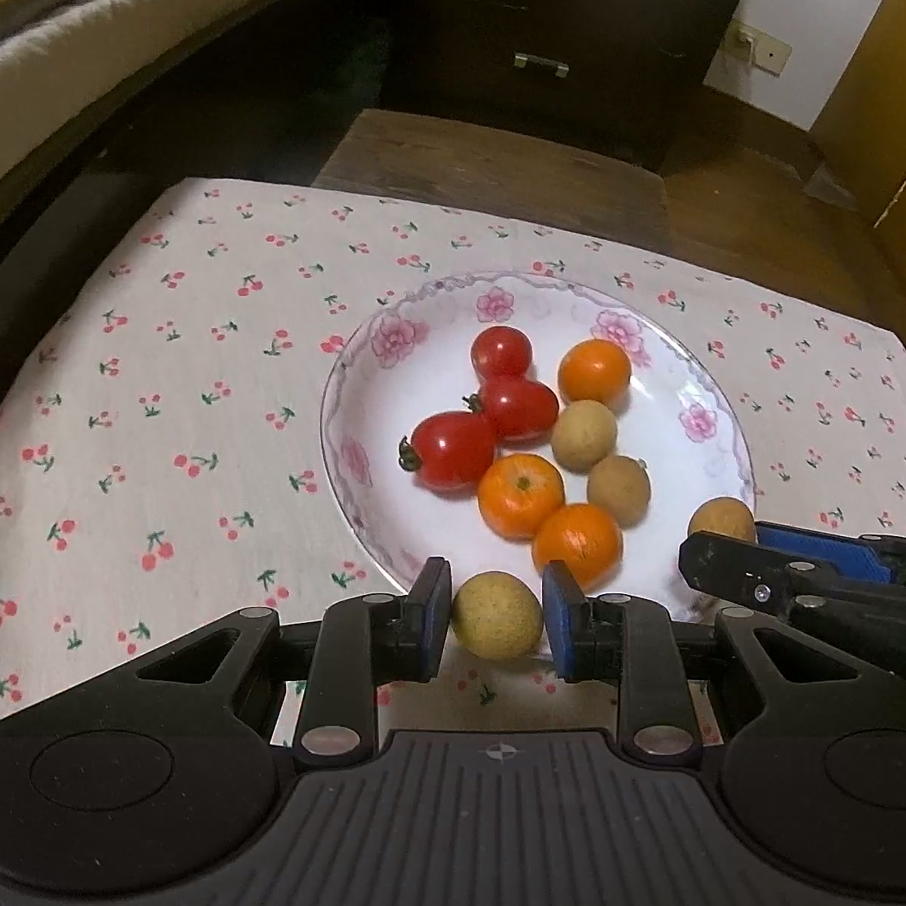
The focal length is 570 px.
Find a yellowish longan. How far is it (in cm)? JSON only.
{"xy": [496, 614], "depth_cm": 14.1}
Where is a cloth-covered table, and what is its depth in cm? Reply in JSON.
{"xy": [125, 425], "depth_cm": 21.1}
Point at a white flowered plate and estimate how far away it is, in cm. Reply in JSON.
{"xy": [365, 418], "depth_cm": 22.4}
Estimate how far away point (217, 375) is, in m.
0.239
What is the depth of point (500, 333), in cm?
24.9
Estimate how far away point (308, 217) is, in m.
0.312
